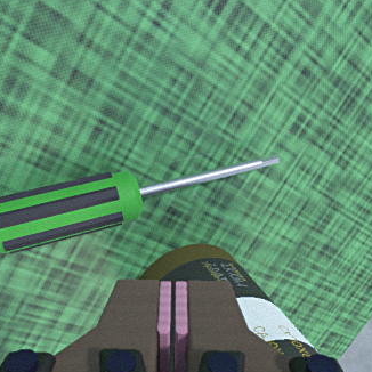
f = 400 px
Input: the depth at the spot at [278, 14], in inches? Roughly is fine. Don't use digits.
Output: seven inches
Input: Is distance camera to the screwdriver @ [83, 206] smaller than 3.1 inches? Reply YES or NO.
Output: NO
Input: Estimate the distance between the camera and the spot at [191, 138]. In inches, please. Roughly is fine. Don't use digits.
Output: eight inches
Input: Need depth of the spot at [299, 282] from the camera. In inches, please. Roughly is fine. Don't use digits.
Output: ten inches
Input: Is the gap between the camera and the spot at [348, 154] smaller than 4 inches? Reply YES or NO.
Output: NO
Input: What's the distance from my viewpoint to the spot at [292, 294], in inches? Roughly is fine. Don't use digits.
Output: ten inches
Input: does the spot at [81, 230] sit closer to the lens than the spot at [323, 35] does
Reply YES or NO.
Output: YES
